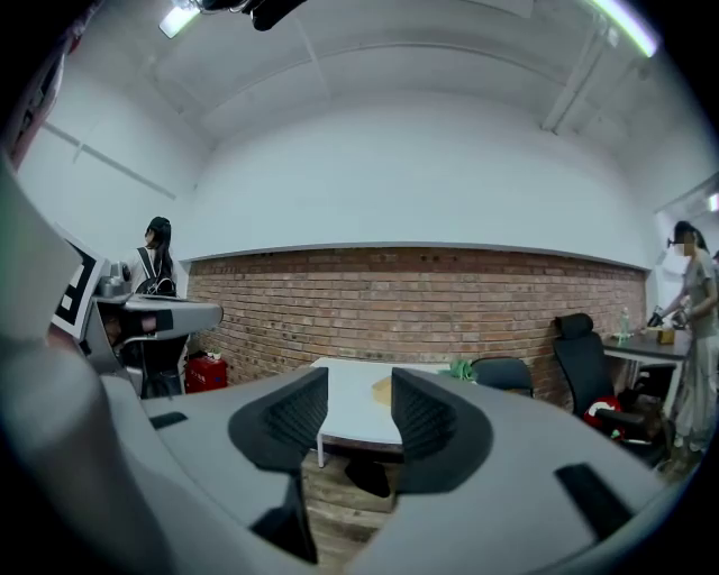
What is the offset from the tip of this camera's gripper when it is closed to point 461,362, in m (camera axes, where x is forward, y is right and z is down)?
(0.523, 0.444, 0.278)

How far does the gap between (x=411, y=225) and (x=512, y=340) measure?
92.1 cm

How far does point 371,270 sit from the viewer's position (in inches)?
39.62

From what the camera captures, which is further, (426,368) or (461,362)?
(426,368)

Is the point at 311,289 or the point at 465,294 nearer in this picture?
the point at 465,294

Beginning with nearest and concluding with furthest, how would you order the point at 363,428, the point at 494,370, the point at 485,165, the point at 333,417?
the point at 363,428 < the point at 333,417 < the point at 494,370 < the point at 485,165

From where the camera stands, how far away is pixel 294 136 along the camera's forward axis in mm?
1118

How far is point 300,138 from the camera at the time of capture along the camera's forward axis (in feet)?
3.607

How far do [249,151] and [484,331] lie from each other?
2.406 meters

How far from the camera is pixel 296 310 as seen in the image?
1.064 m

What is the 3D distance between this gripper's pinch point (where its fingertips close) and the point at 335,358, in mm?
958

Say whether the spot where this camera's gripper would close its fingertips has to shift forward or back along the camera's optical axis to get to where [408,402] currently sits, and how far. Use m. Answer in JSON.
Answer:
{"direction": "back", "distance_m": 0.018}

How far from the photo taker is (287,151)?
3.613ft

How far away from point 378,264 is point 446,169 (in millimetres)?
745

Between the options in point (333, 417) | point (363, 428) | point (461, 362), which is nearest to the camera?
point (363, 428)

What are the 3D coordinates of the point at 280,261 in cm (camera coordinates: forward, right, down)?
(113.8, -56.5, -17.3)

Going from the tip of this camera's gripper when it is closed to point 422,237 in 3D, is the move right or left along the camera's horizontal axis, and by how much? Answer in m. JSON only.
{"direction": "right", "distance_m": 0.337}

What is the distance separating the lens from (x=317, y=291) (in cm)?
105.3

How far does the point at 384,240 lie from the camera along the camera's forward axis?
0.871 meters

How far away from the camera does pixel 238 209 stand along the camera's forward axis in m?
1.109

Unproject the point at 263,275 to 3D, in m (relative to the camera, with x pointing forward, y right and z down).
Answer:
(1.152, -0.709, -0.071)

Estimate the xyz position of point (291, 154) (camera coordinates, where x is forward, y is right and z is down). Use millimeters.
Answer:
(1085, -535, -1031)

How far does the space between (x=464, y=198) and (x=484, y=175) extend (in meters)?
0.263

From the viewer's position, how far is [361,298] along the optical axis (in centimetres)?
99.6

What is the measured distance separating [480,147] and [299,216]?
1335mm

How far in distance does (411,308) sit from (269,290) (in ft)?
3.169
